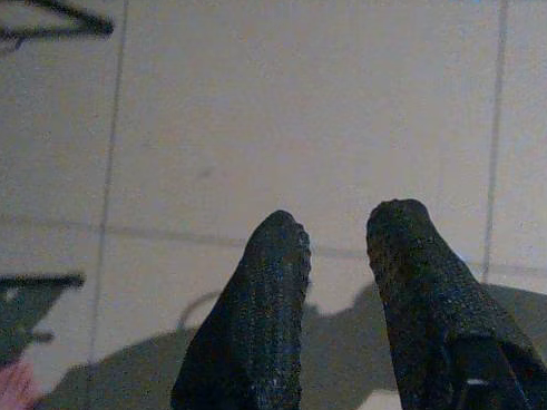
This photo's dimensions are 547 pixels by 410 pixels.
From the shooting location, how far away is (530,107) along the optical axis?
0.589 m

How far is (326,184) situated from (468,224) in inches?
7.97

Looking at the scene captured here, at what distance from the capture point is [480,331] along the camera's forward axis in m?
0.061

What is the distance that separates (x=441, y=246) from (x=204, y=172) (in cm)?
65.7

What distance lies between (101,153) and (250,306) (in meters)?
0.772

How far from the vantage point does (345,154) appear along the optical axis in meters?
0.652

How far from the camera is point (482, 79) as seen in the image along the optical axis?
0.607 m

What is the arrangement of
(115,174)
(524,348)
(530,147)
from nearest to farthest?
(524,348) → (530,147) → (115,174)

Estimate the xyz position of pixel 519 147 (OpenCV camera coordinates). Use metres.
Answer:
(0.331, -0.077, 0.589)

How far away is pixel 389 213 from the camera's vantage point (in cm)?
9.7

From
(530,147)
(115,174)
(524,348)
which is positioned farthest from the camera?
(115,174)

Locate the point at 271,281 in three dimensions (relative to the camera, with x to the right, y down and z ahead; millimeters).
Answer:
(0, 12, 75)

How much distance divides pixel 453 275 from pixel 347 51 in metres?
0.644

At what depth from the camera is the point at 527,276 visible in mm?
574

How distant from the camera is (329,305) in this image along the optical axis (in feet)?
2.083

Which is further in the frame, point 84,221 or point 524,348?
point 84,221

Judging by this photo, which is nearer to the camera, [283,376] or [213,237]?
[283,376]

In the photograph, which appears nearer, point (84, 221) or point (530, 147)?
point (530, 147)

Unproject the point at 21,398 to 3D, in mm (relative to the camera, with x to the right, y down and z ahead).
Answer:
(-398, 307, 748)

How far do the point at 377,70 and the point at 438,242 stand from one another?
0.615m

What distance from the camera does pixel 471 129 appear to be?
60.6 centimetres

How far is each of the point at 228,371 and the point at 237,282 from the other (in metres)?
0.017

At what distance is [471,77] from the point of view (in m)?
0.611
